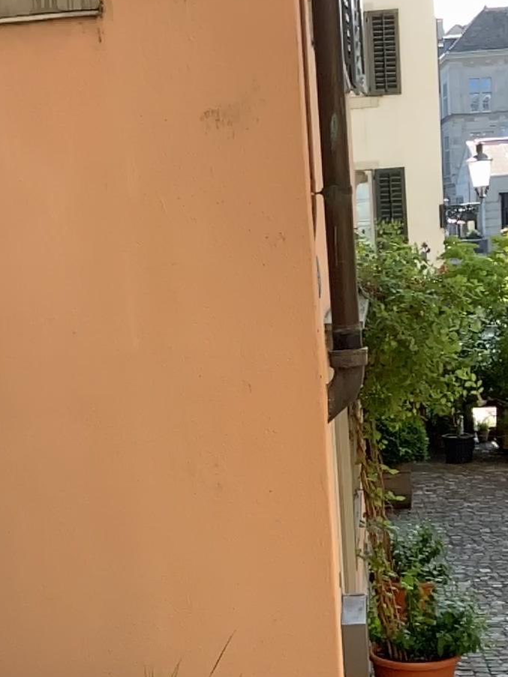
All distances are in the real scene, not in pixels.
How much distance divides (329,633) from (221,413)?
0.91 meters

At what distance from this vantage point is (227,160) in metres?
4.18

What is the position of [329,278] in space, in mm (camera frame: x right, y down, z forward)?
(272, -214, 4355)

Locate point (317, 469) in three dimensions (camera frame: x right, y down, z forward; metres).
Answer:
(0.23, 0.47, 4.22)

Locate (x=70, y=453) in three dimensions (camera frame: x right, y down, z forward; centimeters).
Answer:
(-67, 42, 438)

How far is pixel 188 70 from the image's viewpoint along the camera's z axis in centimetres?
418

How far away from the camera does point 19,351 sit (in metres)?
4.37

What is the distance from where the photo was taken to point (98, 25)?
423cm

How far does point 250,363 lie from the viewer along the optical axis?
13.9ft

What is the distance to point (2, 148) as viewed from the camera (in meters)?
4.32

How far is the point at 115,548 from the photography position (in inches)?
173

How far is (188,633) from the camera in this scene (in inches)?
172

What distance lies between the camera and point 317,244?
4.20m
